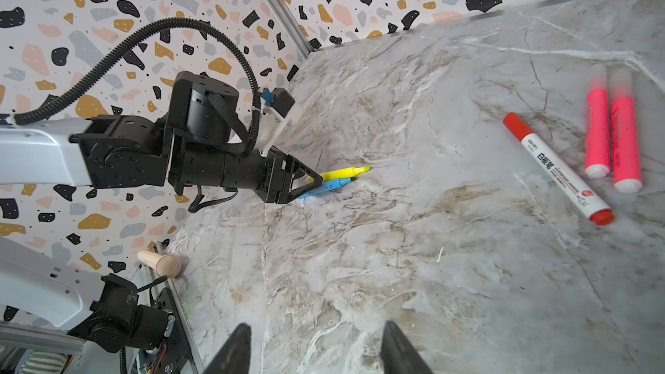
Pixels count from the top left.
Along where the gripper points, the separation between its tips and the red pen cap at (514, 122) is 24.1 cm.
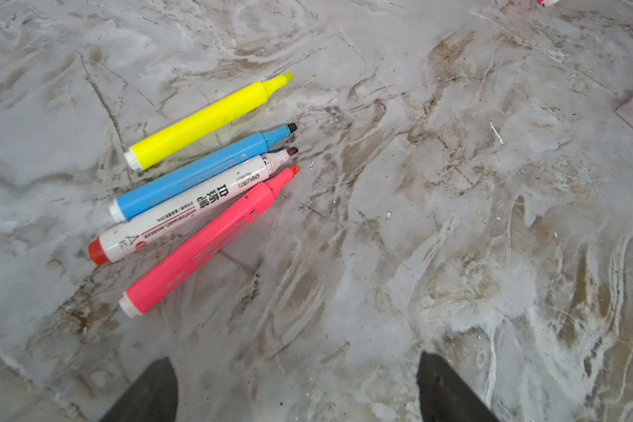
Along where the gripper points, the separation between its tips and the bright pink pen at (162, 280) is 8.4 cm.
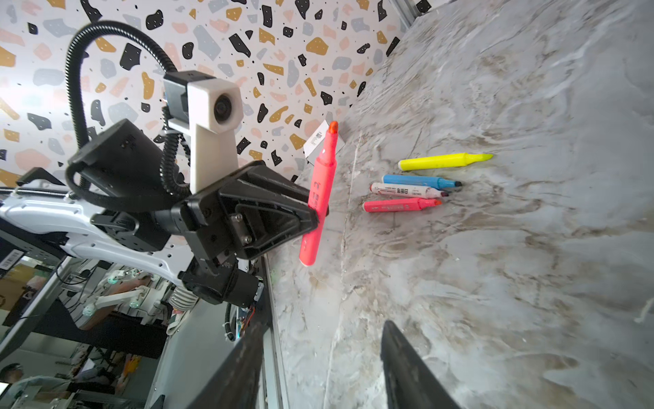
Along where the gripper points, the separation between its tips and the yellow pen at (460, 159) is 20.7 cm.
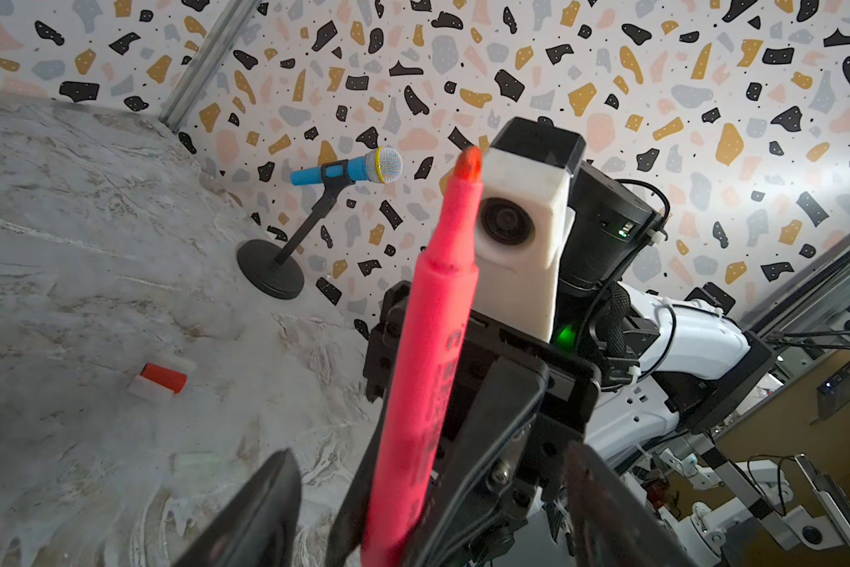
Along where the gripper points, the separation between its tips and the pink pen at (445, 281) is 1.4 cm.
